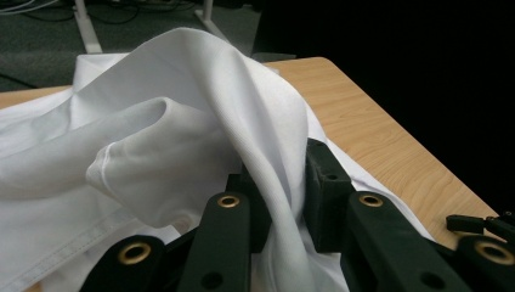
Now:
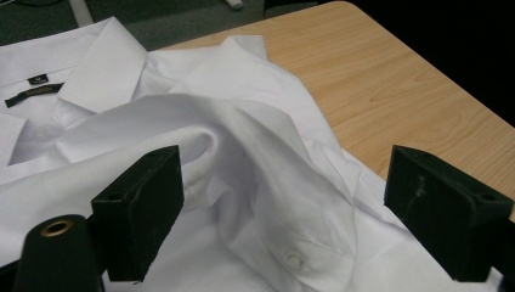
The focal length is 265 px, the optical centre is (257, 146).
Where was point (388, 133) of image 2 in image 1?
[350, 135]
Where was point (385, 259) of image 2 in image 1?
hidden
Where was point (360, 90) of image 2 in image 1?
[334, 110]
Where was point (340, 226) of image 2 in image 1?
hidden
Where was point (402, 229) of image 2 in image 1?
[356, 181]
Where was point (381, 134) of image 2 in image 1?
[346, 135]
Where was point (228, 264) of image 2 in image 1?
hidden
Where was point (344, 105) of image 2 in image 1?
[325, 117]
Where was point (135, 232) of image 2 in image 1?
on the gripper
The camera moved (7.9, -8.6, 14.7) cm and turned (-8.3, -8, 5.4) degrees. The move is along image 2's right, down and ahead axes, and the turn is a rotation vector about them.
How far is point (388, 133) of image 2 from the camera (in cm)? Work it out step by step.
In image 1: (350, 135)
Lens distortion: small
With the camera's turn undone = (350, 135) rotated by (8.3, 8, -5.4) degrees = (393, 83)
Parallax in y = 83 − 133 = -50 px
Pixels from centre = 83 − 146 = -63 px
Depth = (focal length × move down − pixels from centre × move ahead) ÷ parallax = (265 × (-8.6) − (-63) × 14.7) ÷ (-50) = (-2279 − (-926.1)) ÷ (-50) = -1352.9 ÷ (-50) = 27.1 cm
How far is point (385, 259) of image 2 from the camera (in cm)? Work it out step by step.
In image 1: hidden, so can't triangulate
Depth by eye ≈ 19.6 cm
